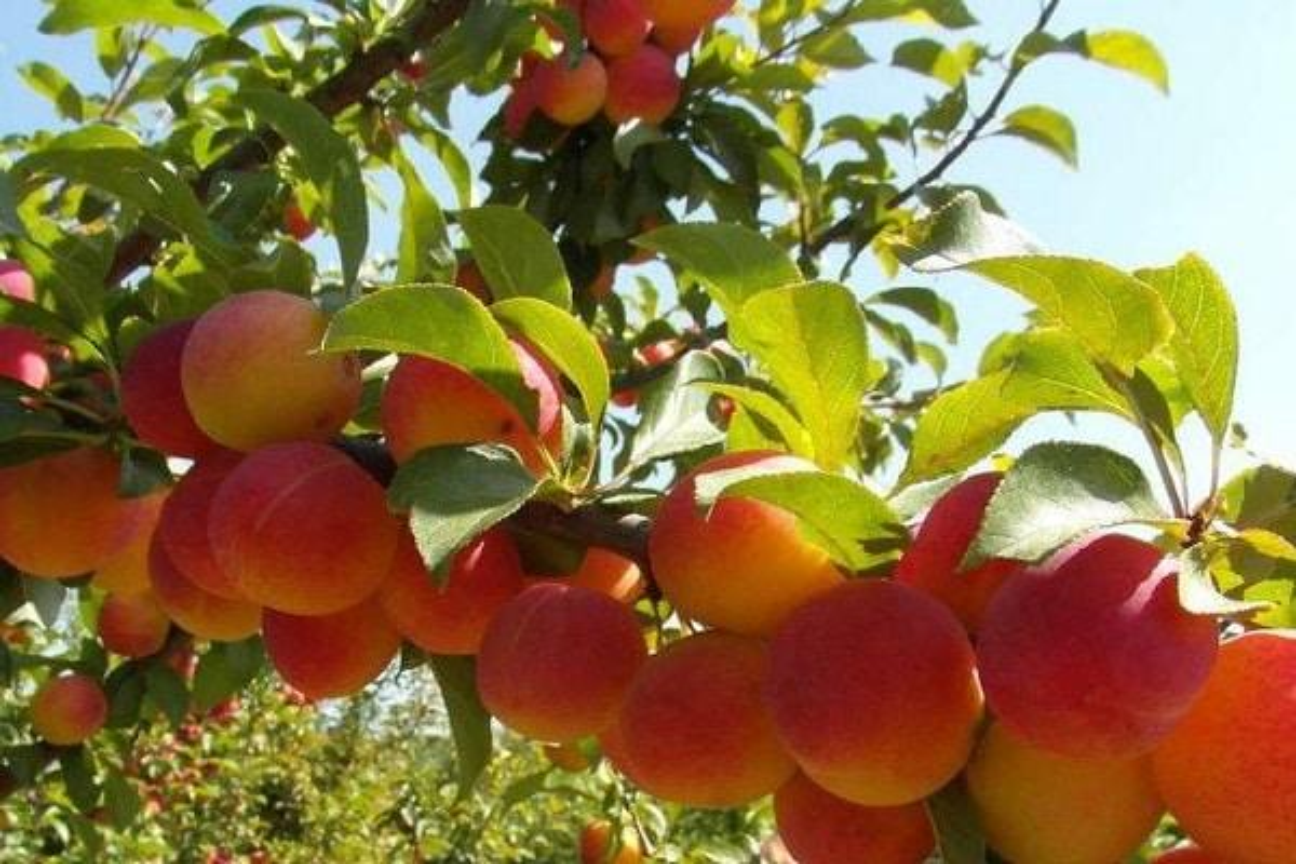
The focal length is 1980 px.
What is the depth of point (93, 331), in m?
0.538
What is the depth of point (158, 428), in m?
0.478
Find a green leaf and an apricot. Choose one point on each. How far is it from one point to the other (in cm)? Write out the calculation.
Green leaf: pixel (819, 510), depth ≈ 36.6 cm
Apricot: pixel (1094, 651), depth ≈ 32.8 cm
Difference in the image plane ≈ 4.7 cm
Depth difference = 36.6 − 32.8 = 3.8 cm
Distance = √(difference in the image plane² + depth difference²) = √(4.7² + 3.8²) = 6.0 cm
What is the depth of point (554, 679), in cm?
40.1
